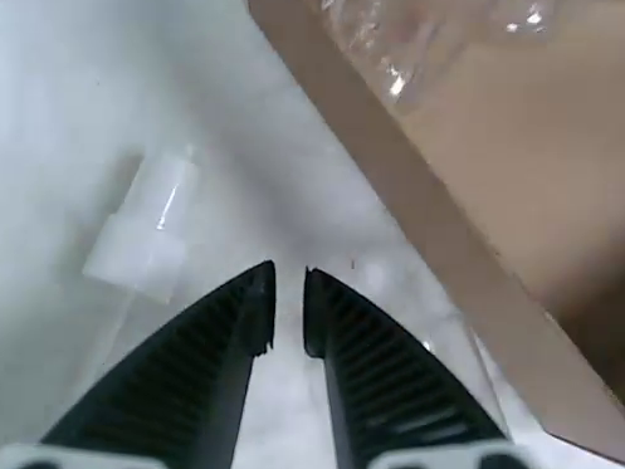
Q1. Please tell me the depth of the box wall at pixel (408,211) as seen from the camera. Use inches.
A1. The box wall at pixel (408,211) sits about 6.4 inches away.

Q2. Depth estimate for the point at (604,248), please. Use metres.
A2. It's 0.187 metres away.

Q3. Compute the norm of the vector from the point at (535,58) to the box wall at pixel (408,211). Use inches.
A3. They're about 3.3 inches apart.

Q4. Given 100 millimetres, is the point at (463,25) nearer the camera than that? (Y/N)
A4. N

